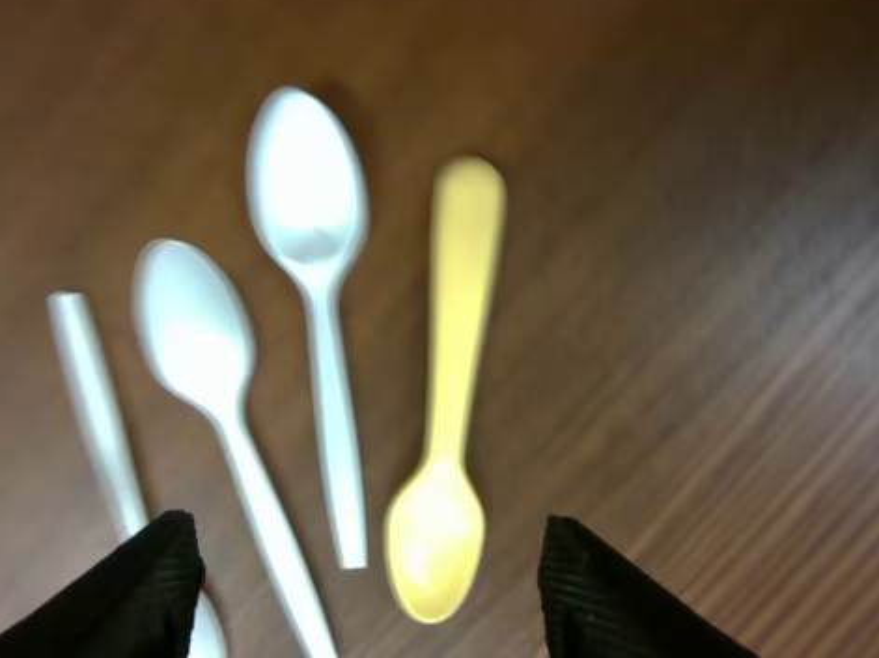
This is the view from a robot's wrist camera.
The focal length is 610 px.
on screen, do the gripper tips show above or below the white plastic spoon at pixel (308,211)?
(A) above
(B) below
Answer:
B
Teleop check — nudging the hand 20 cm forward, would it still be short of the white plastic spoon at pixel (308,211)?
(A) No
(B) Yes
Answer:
A
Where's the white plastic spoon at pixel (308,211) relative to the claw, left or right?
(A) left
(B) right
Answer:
A
